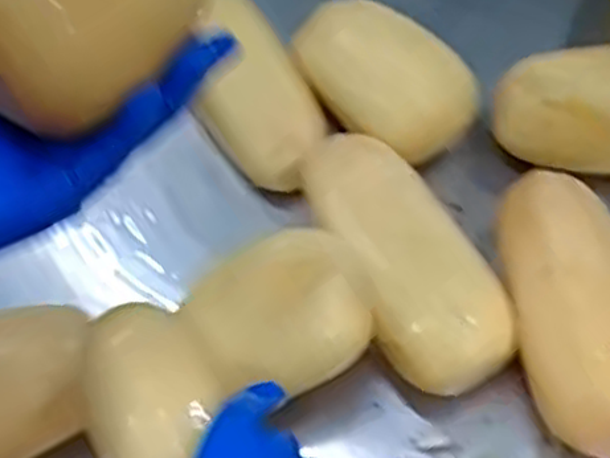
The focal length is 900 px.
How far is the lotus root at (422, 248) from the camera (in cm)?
52.5
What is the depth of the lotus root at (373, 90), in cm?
57.1
